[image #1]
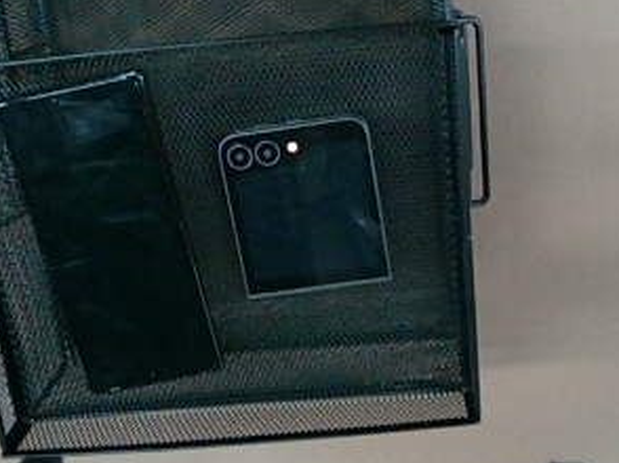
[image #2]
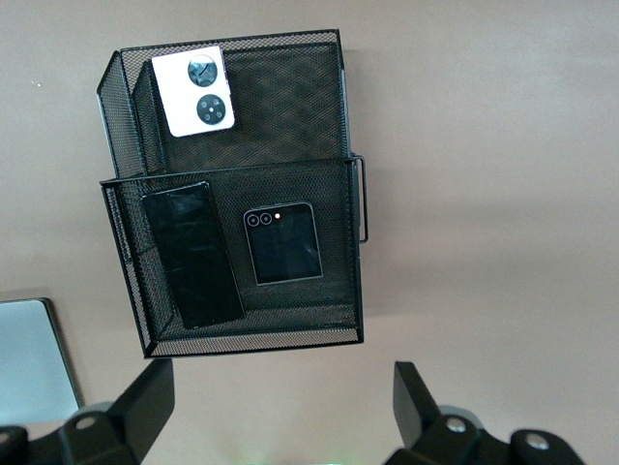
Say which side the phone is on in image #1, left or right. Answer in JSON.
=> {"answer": "left"}
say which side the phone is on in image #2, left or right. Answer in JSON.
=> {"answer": "left"}
